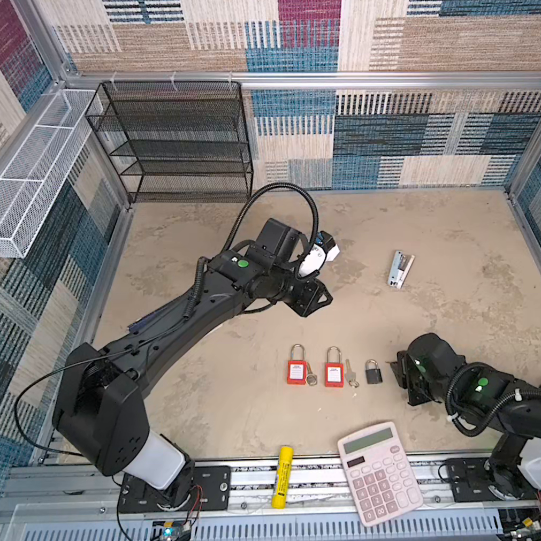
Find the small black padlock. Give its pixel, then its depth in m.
(374, 375), 0.882 m
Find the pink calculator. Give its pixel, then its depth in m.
(380, 469), 0.747 m
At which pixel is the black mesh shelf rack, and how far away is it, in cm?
(172, 142), 113.2 cm
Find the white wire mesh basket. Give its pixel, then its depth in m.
(8, 223), 0.711 m
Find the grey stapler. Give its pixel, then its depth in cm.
(402, 263), 104.7 cm
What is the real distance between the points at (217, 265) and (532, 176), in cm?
102.9
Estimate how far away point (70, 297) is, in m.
0.97
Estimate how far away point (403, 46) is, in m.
0.94
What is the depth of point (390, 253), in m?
1.08
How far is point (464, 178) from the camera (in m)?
1.26
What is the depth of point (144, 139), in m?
1.11
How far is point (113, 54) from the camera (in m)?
0.93
